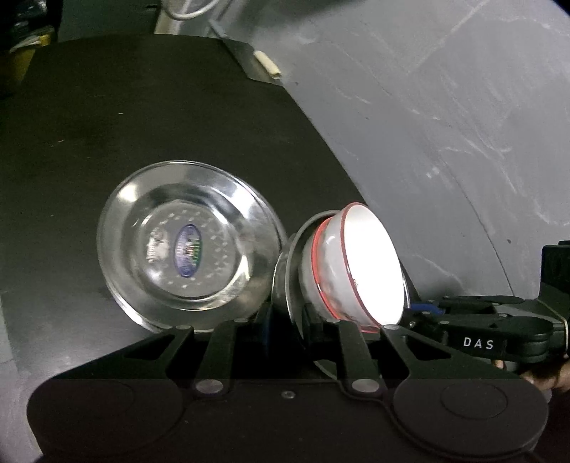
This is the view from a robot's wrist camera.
<question>Range to pixel (110, 237), in meters?</question>
<answer>About 0.167 m</answer>
<question>What's the camera depth reading for the black table near (143, 125), in meters?</question>
<answer>About 0.260 m</answer>
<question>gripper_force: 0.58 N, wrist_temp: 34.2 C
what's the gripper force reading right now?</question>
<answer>The gripper force reads 0.58 N.</answer>
<question>need distance the black table near (143, 125) to pixel (342, 198)
[meters]</question>
<answer>About 0.292 m</answer>
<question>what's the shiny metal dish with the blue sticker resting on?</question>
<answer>on the dark tabletop</answer>
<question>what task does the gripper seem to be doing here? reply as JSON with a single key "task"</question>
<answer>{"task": "handling red-rimmed white cups near a metal dish"}</answer>
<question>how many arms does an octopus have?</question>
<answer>An octopus has eight arms.</answer>
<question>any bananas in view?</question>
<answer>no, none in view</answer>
